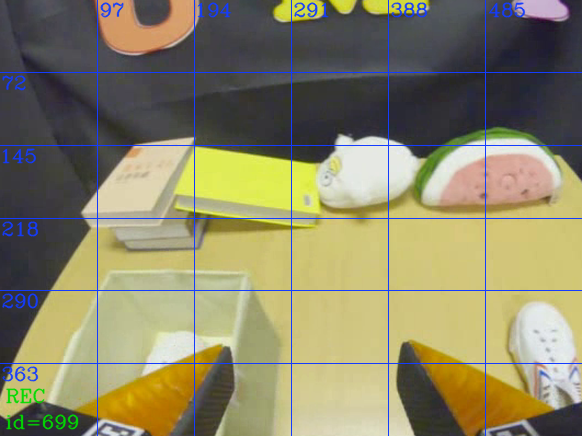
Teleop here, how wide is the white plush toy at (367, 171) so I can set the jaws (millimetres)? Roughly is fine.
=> 180
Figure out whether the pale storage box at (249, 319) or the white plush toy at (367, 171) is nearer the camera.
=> pale storage box
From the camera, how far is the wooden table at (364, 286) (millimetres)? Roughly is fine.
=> 513
